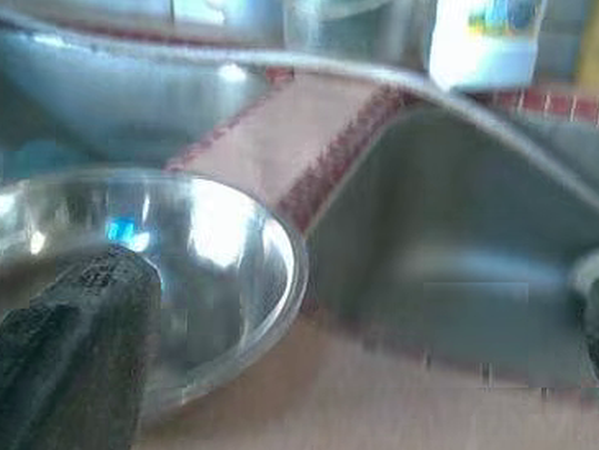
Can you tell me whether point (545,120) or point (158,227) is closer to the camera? The nearer to the camera, of point (545,120) and point (158,227), is point (158,227).
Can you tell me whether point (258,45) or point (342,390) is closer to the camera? The nearer to the camera, of point (258,45) and point (342,390), is point (342,390).
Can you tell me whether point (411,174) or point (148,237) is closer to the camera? The nearer to the camera, of point (411,174) and point (148,237), is point (148,237).
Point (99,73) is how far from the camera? From the viewpoint of this photo, point (99,73) is 60.5 centimetres away.
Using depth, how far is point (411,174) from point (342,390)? Measured point to point, point (411,174) and point (342,390) are 32.1 centimetres apart.
